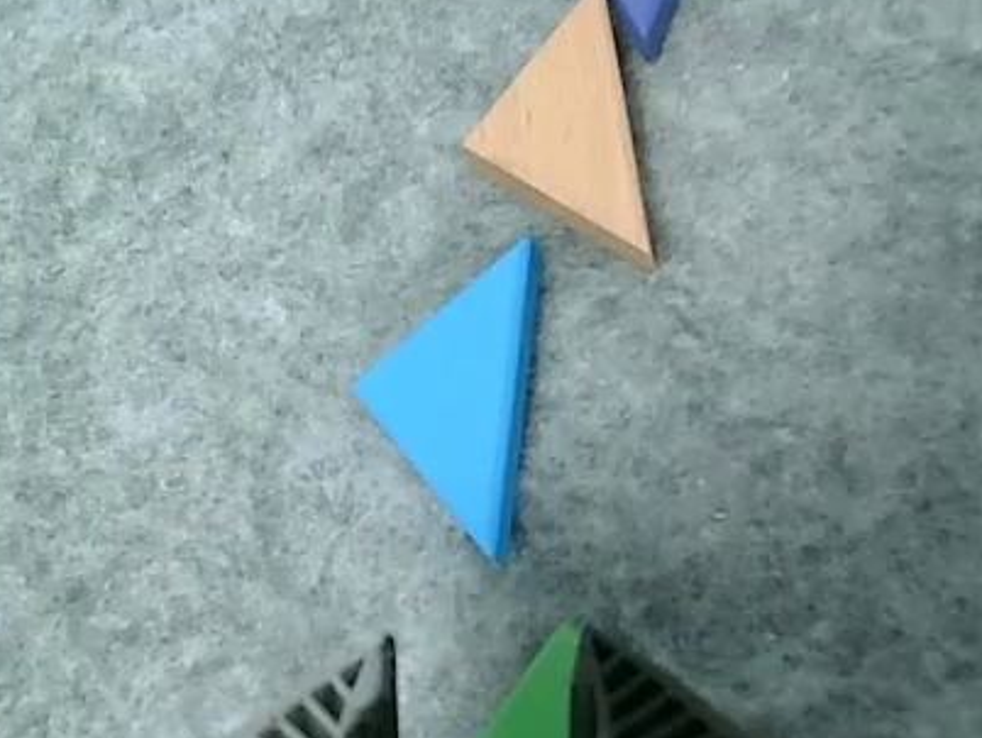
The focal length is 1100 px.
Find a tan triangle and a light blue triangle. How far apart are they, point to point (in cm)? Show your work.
Tan triangle: pixel (555, 140), depth ≈ 16.3 cm
Light blue triangle: pixel (448, 392), depth ≈ 16.2 cm
Difference in the image plane ≈ 4.0 cm
Depth difference = 16.3 - 16.2 = 0.1 cm
Straight-line distance = sqrt(difference in the image plane^2 + depth difference^2) = sqrt(4.0^2 + 0.1^2) = 4.0 cm
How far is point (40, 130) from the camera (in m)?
0.208
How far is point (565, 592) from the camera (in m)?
0.156
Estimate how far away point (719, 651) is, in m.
0.147
